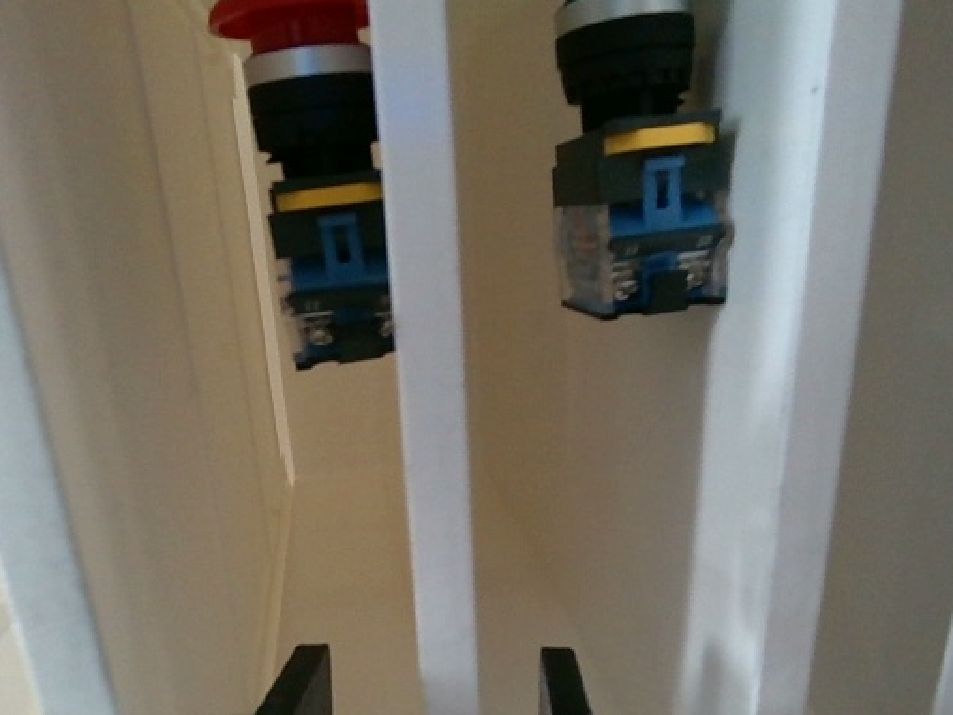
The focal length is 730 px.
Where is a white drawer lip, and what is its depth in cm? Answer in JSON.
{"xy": [434, 445], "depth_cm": 13.1}
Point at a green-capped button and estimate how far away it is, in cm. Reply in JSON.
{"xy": [623, 15], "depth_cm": 14.3}
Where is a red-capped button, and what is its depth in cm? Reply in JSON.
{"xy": [295, 10], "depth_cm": 14.3}
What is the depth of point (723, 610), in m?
0.163
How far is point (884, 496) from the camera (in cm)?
20.1
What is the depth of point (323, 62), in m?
0.147
